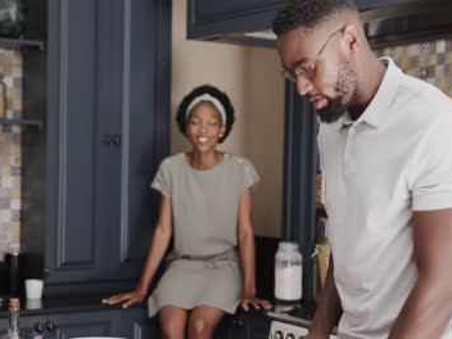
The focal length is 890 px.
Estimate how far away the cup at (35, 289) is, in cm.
339.8
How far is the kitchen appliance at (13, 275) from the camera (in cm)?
356.5
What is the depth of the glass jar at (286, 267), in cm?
329.5
